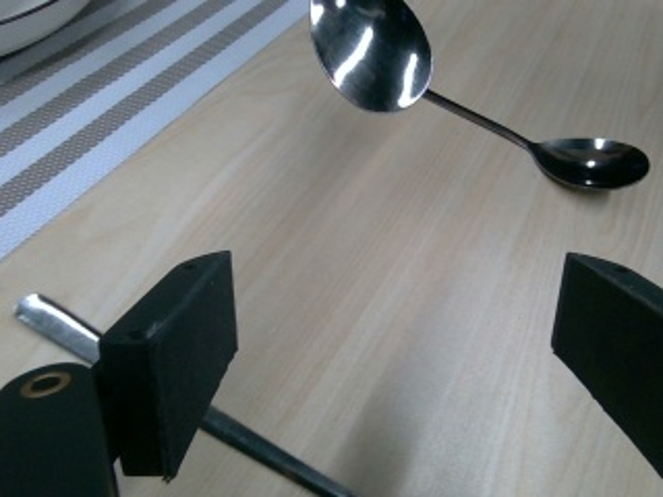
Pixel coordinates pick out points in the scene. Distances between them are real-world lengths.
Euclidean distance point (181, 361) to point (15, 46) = 187 mm
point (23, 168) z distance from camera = 182 mm
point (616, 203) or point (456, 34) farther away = Point (456, 34)
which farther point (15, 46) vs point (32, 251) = Point (15, 46)
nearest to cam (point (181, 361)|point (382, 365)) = Point (181, 361)
